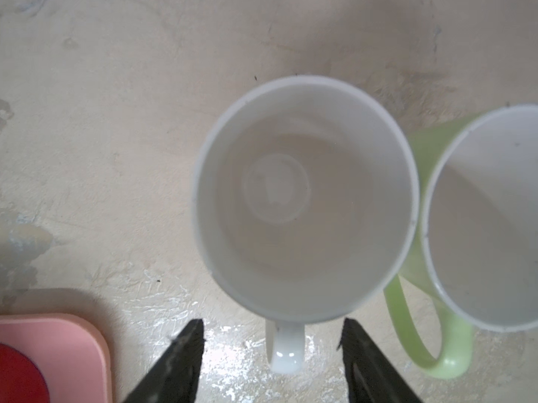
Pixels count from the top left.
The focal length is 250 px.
If something moved straight from the lens to each object at the same pace, which trip, to the green mug @ x=517, y=218 or the white mug @ x=303, y=199, would be quicker?
A) the white mug
B) the green mug
=> B
To get the white mug @ x=303, y=199 sharp after focusing on the green mug @ x=517, y=218, would the focus have to move farther out?
A) yes
B) no
=> A
If you push the green mug @ x=517, y=218 sideways from its right side, as seen from the camera, does it move away from the gripper or toward the gripper?
A) away from the gripper
B) toward the gripper
=> B
To bring the white mug @ x=303, y=199 horizontally closer to the green mug @ x=517, y=218, is moving it rightward in the image the wrong way?
A) yes
B) no
=> B
